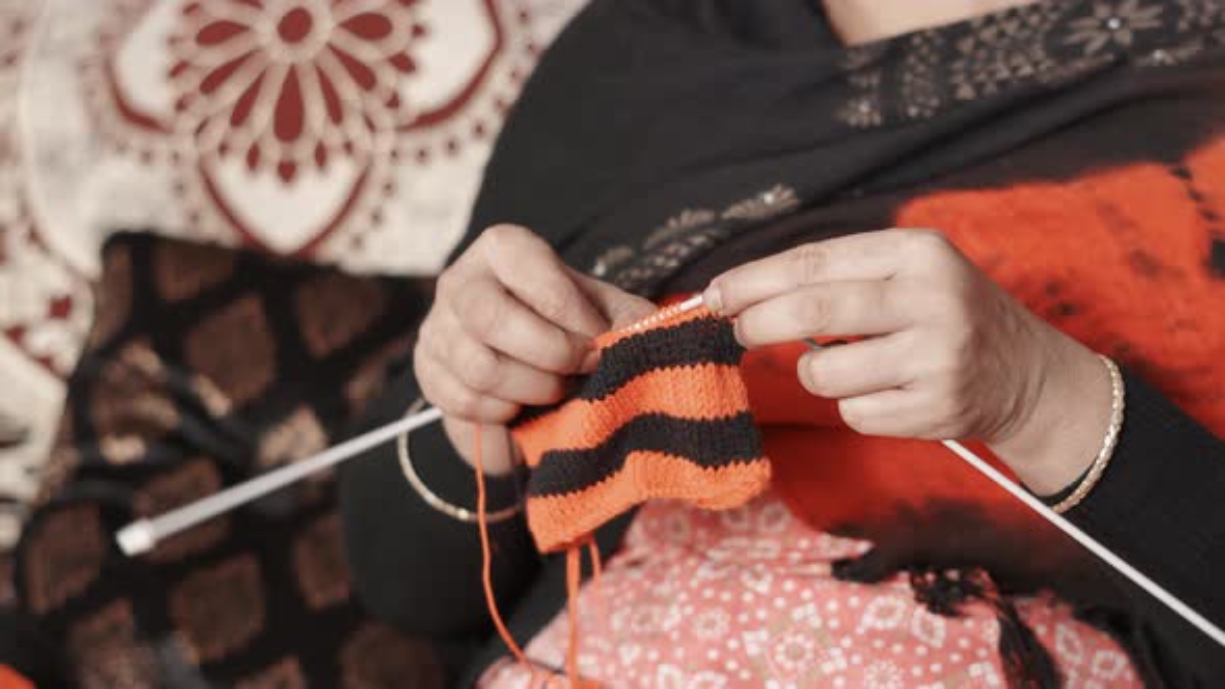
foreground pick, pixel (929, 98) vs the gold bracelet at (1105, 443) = gold bracelet at (1105, 443)
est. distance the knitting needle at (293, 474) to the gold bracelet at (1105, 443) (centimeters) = 36.5
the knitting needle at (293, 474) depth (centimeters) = 69.1
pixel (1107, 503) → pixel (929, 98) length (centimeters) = 22.8
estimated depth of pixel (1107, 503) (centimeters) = 67.9
